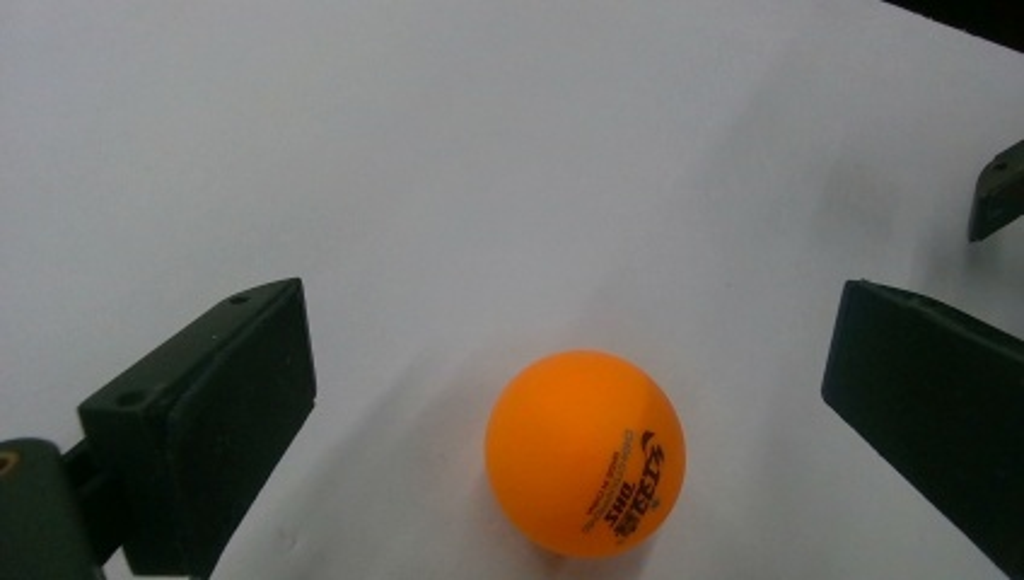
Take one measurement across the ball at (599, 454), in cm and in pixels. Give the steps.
Actual span ≈ 3.7 cm
Endpoints: (486, 454), (684, 454)
Apparent span = 684 − 486 = 198 px
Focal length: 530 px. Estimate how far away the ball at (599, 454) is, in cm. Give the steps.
Depth = focal length × actual span ÷ apparent span = 530 × 3.7 ÷ 198 = 9.9 cm
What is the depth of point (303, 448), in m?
0.12
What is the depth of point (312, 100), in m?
0.19
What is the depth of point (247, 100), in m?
0.18
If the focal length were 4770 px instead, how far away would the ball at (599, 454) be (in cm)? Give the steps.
Depth = focal length × actual span ÷ apparent span = 4770 × 3.7 ÷ 198 = 89.1 cm
